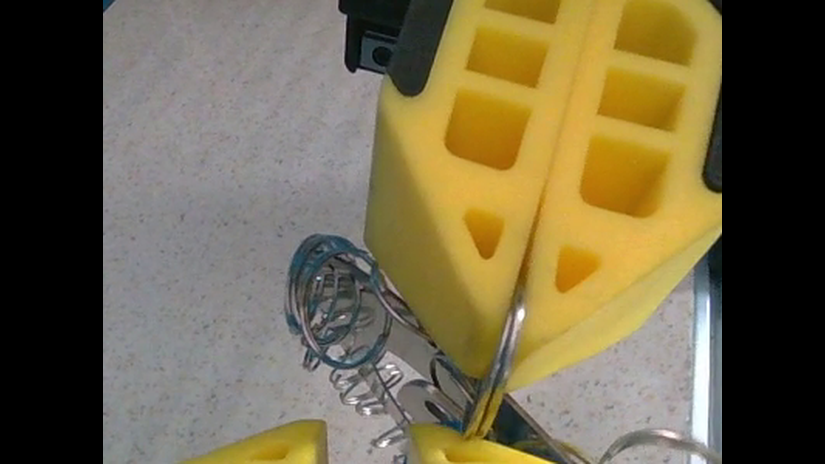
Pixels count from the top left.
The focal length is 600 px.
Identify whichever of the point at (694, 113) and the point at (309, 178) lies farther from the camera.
point at (309, 178)
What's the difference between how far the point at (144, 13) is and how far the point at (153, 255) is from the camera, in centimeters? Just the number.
23.3
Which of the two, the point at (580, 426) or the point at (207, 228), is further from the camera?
point at (207, 228)
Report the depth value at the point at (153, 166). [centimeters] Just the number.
56.6
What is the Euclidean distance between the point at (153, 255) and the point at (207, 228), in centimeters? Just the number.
5.1
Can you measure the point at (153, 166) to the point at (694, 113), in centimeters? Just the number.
56.5
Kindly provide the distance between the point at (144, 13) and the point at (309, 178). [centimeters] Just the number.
38.8
